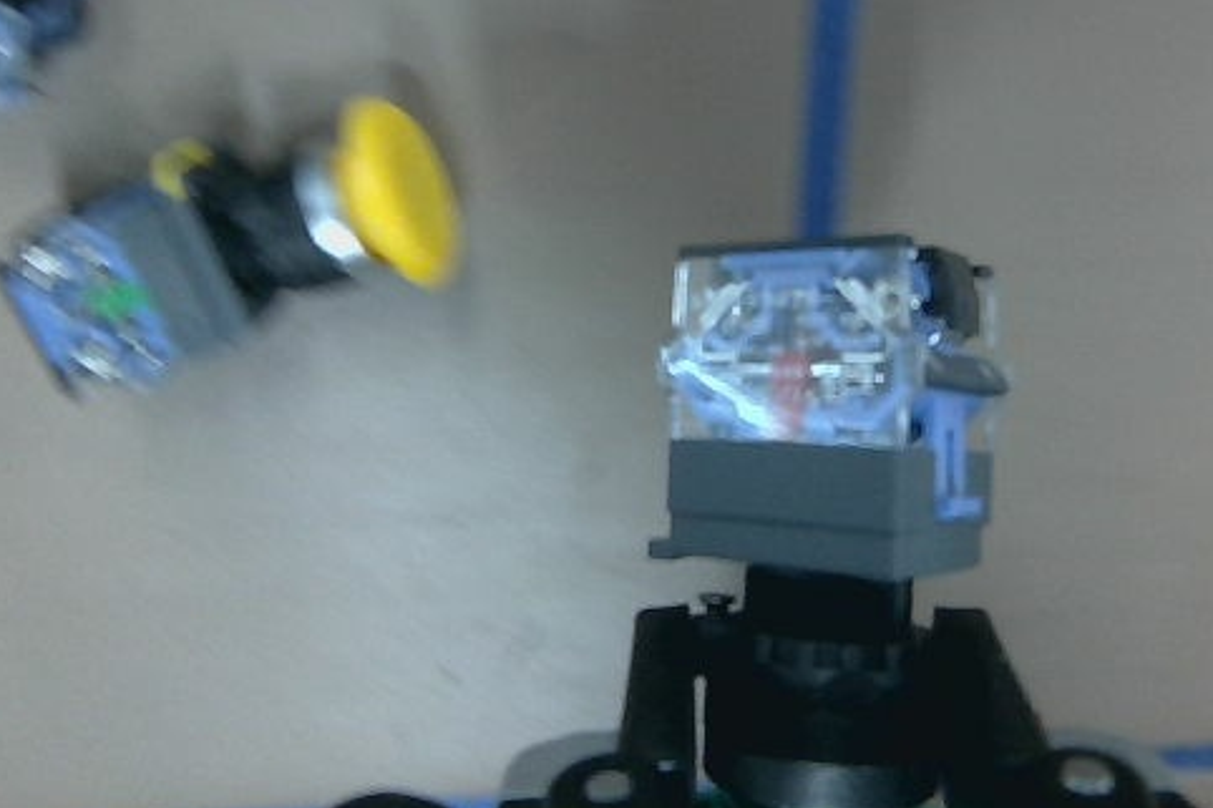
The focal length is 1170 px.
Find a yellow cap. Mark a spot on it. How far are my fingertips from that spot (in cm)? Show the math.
Where the fingertips would meet: pixel (809, 680), depth ≈ 16.0 cm
Yellow cap: pixel (391, 174), depth ≈ 24.5 cm
Forward = object depth - fingertip depth = 24.5 - 16.0 = 8.5 cm
Right of the fingertips ≈ -8.1 cm
Down from the fingertips ≈ -7.6 cm
Distance = √(forward² + right² + down²) = √(8.5² + (-8.1)² + (-7.6)²) = 14.0 cm
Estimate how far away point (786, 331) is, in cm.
14.9
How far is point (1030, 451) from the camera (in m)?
0.308
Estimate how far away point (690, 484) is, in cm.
15.1
